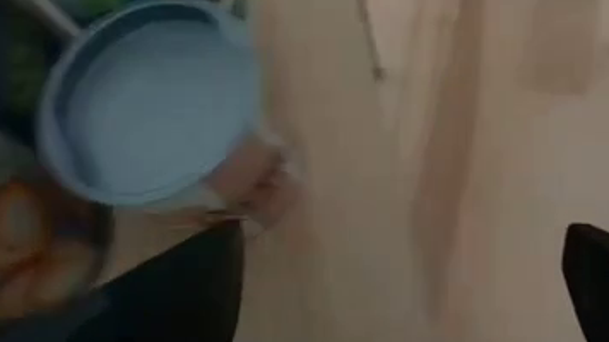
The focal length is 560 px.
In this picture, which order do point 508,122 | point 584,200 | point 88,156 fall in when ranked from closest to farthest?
point 88,156
point 584,200
point 508,122

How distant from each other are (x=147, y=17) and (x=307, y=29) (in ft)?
0.239

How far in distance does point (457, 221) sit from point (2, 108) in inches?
9.36

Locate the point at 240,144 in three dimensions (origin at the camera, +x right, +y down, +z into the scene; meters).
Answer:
(-0.017, -0.007, 0.150)

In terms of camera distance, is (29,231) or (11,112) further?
(11,112)

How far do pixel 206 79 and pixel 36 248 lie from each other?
7.2 cm

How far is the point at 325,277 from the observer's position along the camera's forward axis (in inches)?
7.35

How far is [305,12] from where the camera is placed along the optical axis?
0.751ft

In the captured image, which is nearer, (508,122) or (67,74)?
(67,74)

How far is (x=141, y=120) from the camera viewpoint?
0.536 feet

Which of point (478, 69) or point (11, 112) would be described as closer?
point (11, 112)

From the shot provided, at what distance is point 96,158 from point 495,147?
0.819 feet

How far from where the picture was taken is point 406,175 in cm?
34.5

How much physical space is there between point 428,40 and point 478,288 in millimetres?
173

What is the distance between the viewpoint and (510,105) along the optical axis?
34.5cm

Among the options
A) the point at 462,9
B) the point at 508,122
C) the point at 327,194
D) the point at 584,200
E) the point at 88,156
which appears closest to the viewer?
the point at 88,156

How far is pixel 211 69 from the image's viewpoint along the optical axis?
162 millimetres

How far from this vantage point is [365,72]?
212 millimetres

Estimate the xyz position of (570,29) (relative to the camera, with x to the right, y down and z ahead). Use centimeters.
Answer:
(18.0, -9.6, 35.4)

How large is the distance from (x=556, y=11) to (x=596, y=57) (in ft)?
0.145

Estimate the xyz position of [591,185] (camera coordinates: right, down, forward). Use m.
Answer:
(0.171, 0.009, 0.314)

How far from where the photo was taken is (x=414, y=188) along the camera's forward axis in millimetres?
341

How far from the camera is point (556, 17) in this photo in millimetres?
360
